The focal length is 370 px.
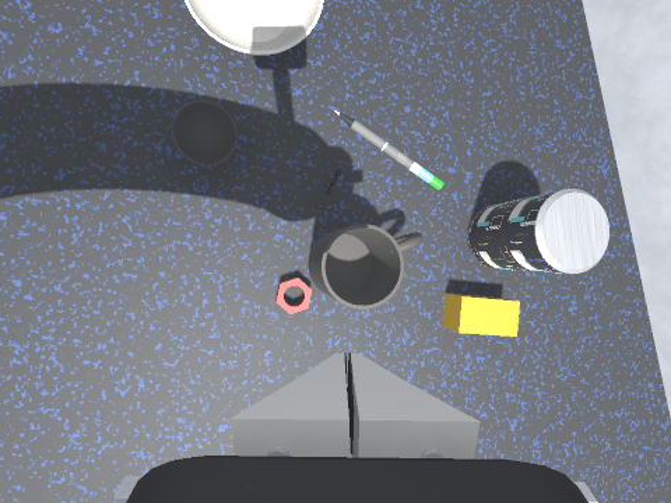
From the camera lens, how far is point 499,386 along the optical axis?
42.3 cm

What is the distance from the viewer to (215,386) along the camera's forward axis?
0.361m

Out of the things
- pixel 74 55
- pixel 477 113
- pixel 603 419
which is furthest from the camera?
pixel 603 419

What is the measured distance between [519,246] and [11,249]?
46.1cm

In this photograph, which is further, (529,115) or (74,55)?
(529,115)

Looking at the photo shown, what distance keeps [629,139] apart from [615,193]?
291 mm

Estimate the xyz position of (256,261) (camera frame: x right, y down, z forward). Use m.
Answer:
(-0.081, 0.011, 0.370)

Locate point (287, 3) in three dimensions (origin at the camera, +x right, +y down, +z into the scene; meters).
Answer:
(-0.050, -0.255, 0.375)

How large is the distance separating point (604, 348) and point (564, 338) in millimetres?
59

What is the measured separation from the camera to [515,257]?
0.350 m

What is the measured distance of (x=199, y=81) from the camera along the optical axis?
36.1 centimetres

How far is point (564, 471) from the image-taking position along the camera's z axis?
0.438 metres

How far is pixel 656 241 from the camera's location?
65.3cm

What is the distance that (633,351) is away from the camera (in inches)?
18.11

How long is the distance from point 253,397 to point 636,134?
0.748 m

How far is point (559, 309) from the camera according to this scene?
1.443 feet

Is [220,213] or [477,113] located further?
[477,113]
